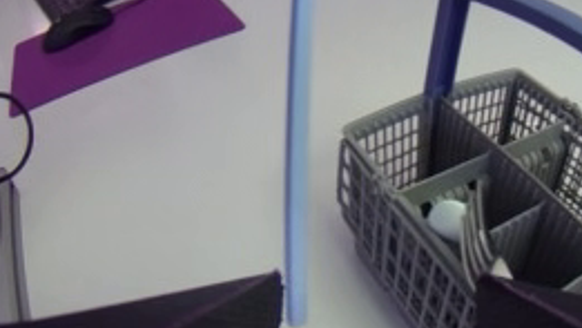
How far is the point at <226, 309> from where the picture was taken?

About 9.0 cm.

What depth would a depth sensor at the camera report for the basket seen at <551, 213>?

About 25.2 cm.

Looking from the camera, how much further away is the point at <335, 166> than the point at <551, 271>?

About 19.9 cm.

Quick one: how much further out is the point at <246, 79> than the point at <429, 181>?

About 30.5 cm.

More than 40 cm between the camera and the point at <456, 112>? True or false?

False.

